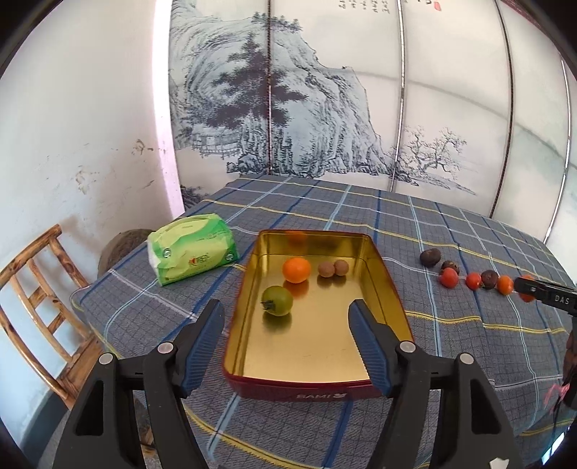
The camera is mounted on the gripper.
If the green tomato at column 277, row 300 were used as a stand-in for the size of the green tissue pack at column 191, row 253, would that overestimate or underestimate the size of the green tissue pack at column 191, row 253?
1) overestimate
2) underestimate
2
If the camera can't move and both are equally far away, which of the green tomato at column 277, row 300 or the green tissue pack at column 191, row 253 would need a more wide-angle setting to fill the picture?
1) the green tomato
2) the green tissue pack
2
